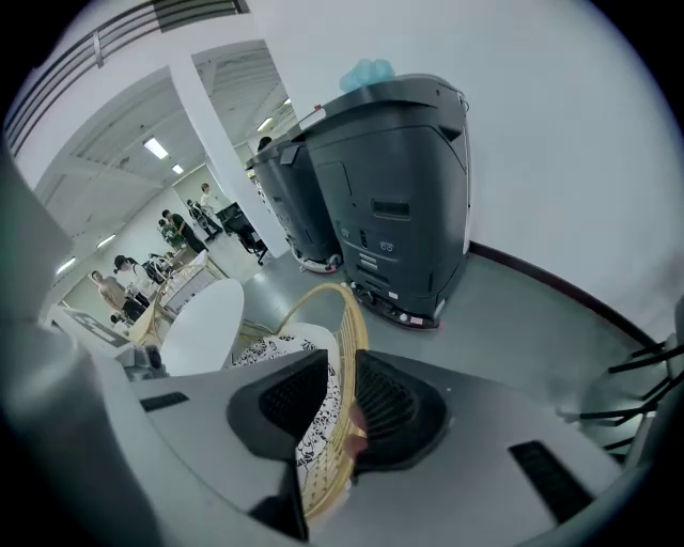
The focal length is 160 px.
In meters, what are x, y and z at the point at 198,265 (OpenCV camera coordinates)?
(-1.572, -0.056, 1.434)

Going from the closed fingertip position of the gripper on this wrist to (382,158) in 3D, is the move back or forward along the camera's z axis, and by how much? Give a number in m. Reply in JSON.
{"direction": "forward", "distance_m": 0.261}

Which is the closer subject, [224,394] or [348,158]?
[224,394]

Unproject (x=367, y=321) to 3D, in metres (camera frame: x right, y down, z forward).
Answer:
(0.160, 0.318, 0.987)

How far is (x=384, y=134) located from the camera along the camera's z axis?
1.034ft

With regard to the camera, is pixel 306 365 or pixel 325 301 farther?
pixel 325 301

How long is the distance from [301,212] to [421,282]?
2.875 ft

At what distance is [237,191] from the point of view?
1.363m

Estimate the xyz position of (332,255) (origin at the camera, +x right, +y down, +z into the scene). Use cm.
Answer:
(-7.4, -12.3, 133.7)

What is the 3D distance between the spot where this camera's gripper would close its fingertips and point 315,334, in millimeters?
406

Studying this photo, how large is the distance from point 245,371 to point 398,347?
3.010 ft

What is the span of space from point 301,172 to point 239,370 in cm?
110.1

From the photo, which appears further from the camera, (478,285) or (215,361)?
(478,285)

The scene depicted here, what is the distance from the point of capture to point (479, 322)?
738 mm

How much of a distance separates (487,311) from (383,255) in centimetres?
76.6

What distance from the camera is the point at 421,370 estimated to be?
2.79 inches

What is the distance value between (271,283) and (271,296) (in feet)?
0.611

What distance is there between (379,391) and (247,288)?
198.3cm

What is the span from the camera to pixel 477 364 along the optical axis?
1.995 ft

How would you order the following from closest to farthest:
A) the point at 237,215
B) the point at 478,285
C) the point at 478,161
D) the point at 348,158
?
the point at 348,158 < the point at 478,161 < the point at 478,285 < the point at 237,215

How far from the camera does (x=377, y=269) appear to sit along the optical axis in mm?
735

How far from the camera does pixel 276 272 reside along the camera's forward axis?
1.715 m

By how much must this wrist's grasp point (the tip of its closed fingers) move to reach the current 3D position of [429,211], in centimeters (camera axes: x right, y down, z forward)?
(25.4, -22.2, 30.5)

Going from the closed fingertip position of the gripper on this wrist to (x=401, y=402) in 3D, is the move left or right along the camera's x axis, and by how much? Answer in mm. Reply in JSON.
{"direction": "right", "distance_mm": 35}

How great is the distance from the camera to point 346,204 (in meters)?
0.596

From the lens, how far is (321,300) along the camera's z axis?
1.208 metres

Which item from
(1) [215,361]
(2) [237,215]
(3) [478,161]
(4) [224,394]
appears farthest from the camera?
(2) [237,215]
